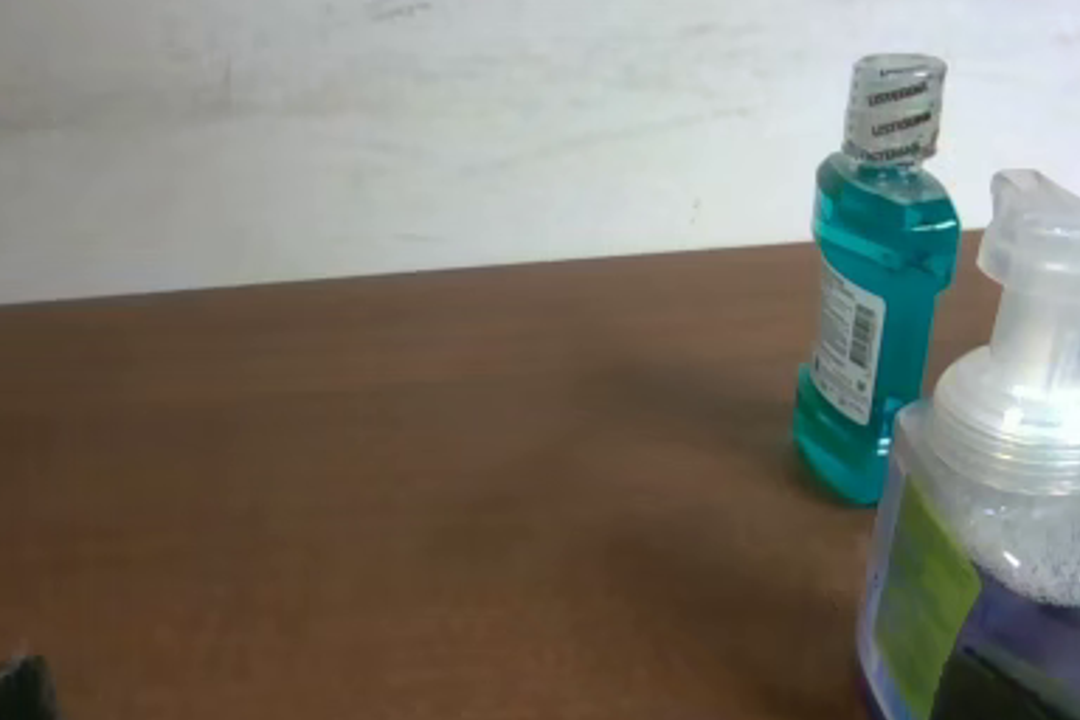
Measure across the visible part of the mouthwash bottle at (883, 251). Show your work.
Real size ≈ 17.7 cm
Endpoints: (860, 502), (902, 54)
Apparent size = sqrt((902 - 860)^2 + (502 - 54)^2) = 450 px
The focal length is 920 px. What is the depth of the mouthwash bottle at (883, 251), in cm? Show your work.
Distance from the camera = focal length * real size / apparent size = 920 * 17.7 / 450 = 36.2 cm
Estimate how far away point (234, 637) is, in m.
0.343
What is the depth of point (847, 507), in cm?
38.7
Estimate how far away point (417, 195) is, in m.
0.612
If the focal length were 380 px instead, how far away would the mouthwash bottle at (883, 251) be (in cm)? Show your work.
Distance from the camera = focal length * real size / apparent size = 380 * 17.7 / 450 = 14.9 cm
